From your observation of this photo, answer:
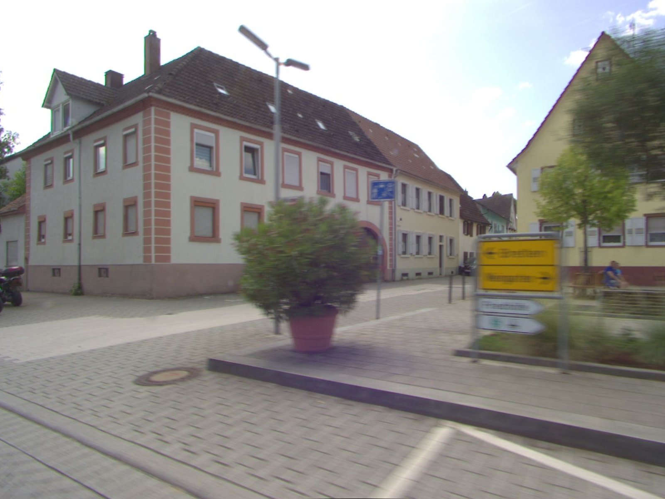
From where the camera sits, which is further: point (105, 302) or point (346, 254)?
point (105, 302)

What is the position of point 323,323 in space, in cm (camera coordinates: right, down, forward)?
(-11, 97, 553)

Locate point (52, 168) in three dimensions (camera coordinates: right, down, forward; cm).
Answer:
(-1408, -390, 2154)

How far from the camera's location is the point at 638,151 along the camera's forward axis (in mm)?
5618

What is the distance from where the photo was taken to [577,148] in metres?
4.94

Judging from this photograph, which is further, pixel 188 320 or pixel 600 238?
pixel 600 238

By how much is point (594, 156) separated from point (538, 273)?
1.99 meters

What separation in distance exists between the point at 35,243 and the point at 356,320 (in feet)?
68.9

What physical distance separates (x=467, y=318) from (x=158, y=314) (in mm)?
8122

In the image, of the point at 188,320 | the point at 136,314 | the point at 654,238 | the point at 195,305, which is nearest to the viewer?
the point at 188,320

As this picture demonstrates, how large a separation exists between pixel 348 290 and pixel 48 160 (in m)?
22.5

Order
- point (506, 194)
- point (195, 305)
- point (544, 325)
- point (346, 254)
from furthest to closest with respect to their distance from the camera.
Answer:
point (506, 194) > point (195, 305) > point (346, 254) > point (544, 325)

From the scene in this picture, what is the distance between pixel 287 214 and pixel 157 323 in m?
5.82

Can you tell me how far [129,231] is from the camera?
54.0 feet

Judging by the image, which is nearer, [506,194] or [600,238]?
[600,238]

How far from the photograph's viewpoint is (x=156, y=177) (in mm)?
15524

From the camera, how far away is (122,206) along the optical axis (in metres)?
16.9

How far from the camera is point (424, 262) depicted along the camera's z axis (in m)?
29.1

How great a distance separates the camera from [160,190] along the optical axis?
1561 cm

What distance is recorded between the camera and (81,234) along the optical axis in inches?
750

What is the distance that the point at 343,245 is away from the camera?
5442 mm

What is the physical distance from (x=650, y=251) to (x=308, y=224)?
21.2 meters

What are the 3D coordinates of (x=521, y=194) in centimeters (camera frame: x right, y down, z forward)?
(1089, -302, 2292)
